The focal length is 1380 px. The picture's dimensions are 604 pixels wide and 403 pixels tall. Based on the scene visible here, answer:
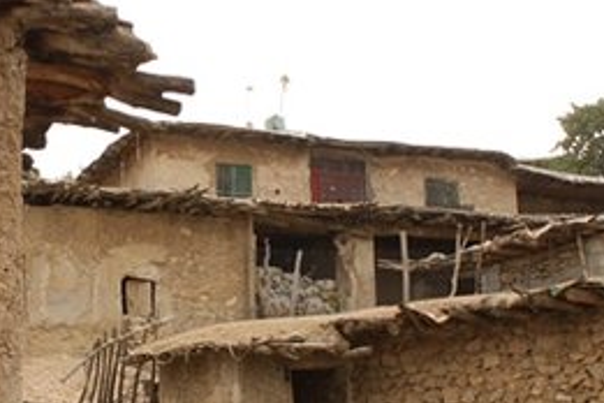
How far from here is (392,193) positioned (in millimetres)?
26214

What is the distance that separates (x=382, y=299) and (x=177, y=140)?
14.9ft

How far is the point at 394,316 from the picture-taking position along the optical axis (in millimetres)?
13434

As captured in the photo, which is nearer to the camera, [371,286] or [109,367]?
[109,367]

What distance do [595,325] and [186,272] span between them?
10.0 meters

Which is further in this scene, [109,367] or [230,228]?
[230,228]

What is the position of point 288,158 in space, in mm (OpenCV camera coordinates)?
(-259, -779, 25317)

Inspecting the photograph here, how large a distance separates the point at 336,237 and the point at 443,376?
32.0 feet

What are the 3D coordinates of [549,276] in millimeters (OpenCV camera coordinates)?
(3393, 1043, 19496)

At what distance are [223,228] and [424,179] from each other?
5.86m

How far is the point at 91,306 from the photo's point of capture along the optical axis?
803 inches

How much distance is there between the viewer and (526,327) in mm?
12935

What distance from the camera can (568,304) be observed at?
12.2m

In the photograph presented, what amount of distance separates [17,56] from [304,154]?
2005 centimetres

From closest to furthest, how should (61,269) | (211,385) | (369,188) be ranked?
(211,385), (61,269), (369,188)

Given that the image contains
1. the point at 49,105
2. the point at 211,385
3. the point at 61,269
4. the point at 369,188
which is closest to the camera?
the point at 49,105

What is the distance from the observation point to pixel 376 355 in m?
14.2

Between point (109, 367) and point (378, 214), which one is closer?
point (109, 367)

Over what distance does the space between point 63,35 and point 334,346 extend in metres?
8.48

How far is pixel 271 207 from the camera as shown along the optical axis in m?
21.9

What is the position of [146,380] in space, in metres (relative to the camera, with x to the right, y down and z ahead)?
(-1.88, 2.18, 16.65)

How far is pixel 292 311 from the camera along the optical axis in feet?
72.4

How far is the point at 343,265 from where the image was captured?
913 inches
